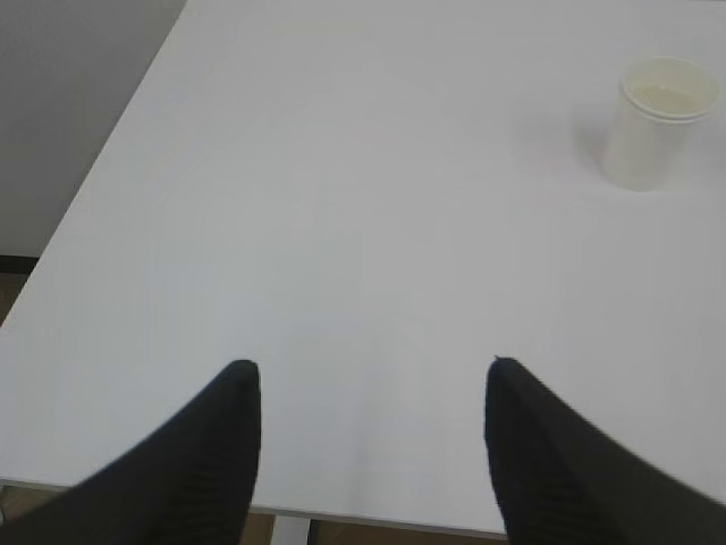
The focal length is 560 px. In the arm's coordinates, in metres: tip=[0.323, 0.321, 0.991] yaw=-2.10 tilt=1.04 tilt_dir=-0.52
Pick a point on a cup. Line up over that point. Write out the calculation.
Cup: at (666, 93)
Spot straight below the gripper: below the image
Offset right in the image ≈ 0.234 m
Offset up in the image ≈ 0.337 m
Image right, in the arm's axes = (cos(yaw), sin(yaw)) = (cos(-2.10), sin(-2.10)) = (-0.505, -0.863)
Image up, in the arm's axes = (-sin(yaw), cos(yaw)) = (0.863, -0.505)
Move = offset right * image right + offset up * image up = 0.234 * (-0.505, -0.863) + 0.337 * (0.863, -0.505) = (0.173, -0.372) m
Target = tip + move = (0.323, 0.321) + (0.173, -0.372) = (0.496, -0.051) m
Length of the move = sqrt(0.173^2 + (-0.372)^2) = 0.410 m
Already lined up (within 0.02 m)? 0.410 >= 0.02, so no
